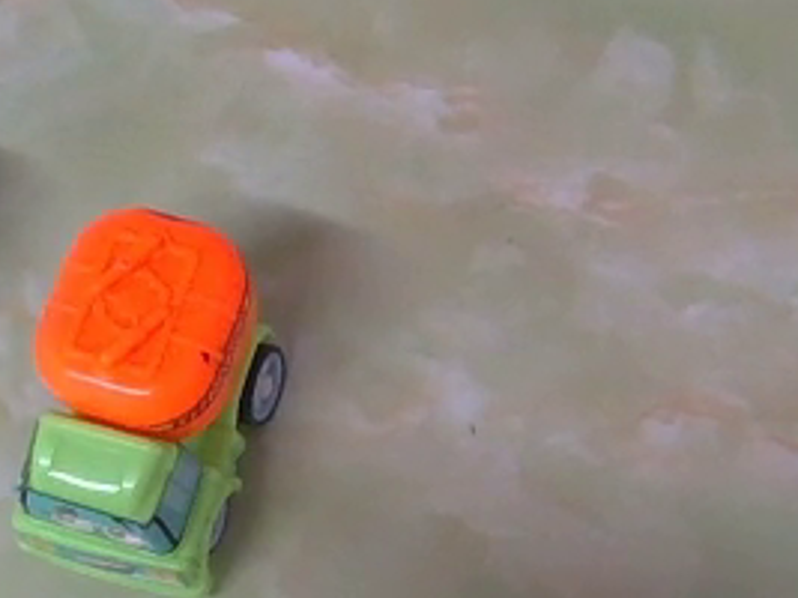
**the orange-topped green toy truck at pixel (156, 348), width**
~0.031 meters

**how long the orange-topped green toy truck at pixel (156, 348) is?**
~0.053 meters

